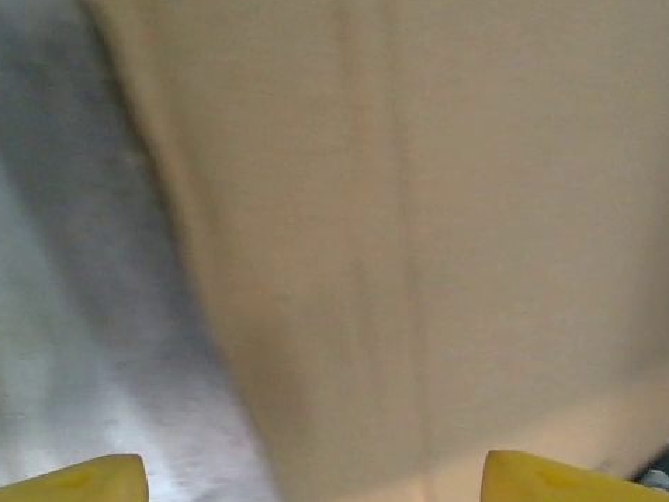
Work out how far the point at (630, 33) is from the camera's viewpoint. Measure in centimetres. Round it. Maybe 13 cm.
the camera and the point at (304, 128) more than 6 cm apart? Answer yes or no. Yes.
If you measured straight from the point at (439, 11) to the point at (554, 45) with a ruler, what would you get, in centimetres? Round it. Approximately 3 cm.
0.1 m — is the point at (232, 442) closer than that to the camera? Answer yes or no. No.
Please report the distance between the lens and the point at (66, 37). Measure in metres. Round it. Around 0.07 m.
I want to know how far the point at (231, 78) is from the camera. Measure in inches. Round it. That's 4 in.
